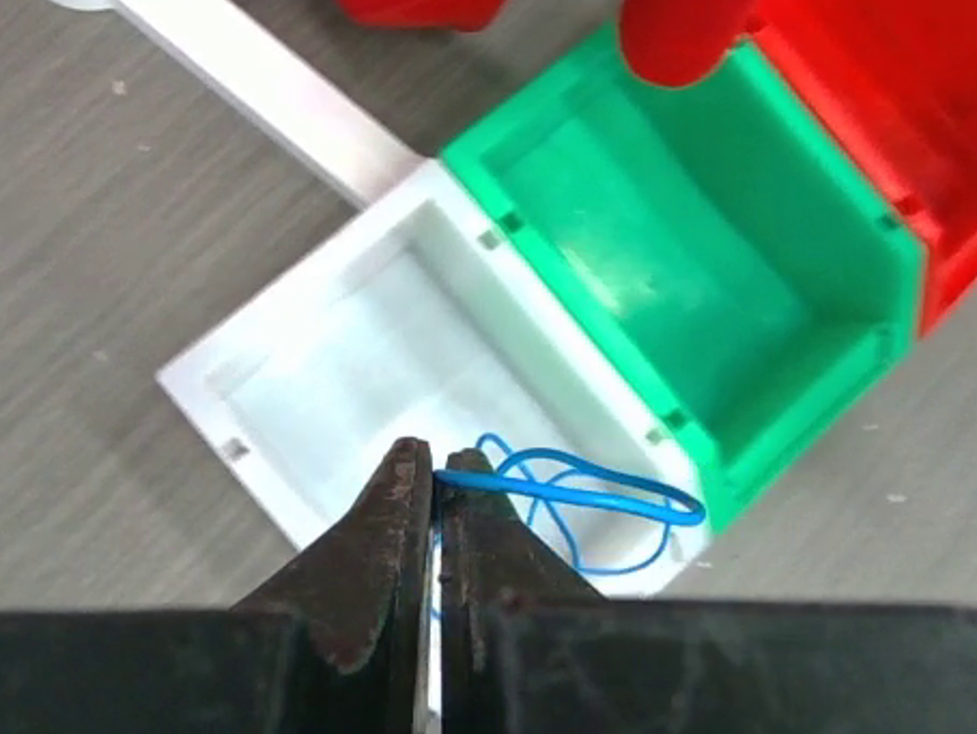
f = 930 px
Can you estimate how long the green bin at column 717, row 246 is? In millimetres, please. 178
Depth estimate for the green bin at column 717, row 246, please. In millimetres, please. 413
